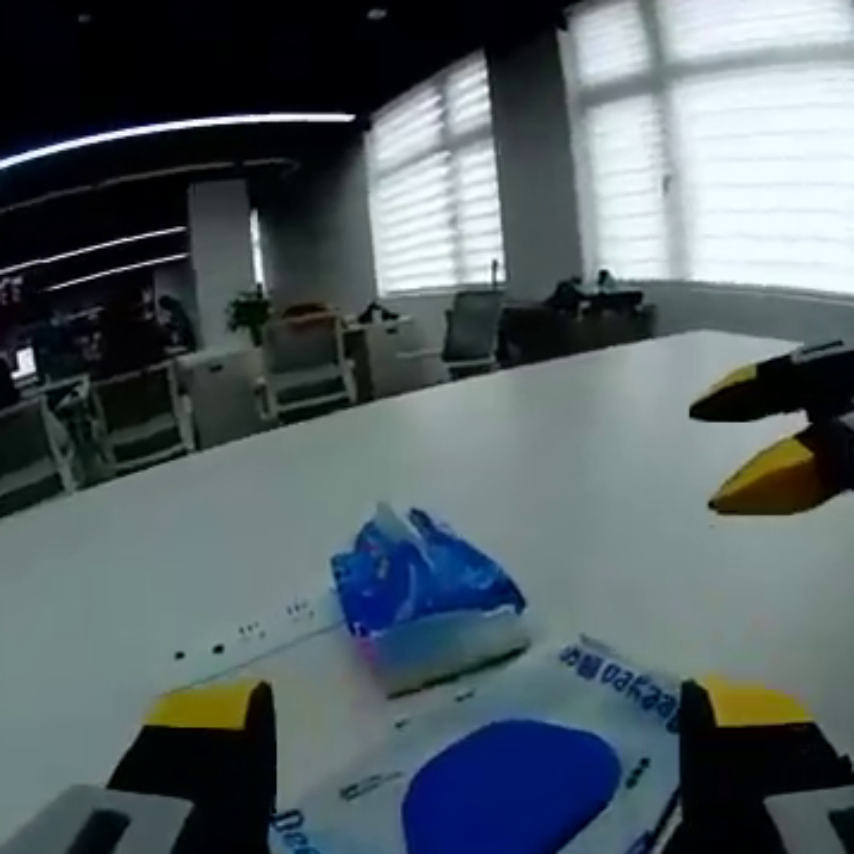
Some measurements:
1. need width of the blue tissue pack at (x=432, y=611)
Just about 10.5 cm.
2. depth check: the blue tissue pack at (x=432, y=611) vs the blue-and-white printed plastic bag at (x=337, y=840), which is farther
The blue tissue pack is the more distant one.
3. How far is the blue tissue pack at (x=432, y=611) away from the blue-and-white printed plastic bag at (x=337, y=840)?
That's roughly 14.7 cm.
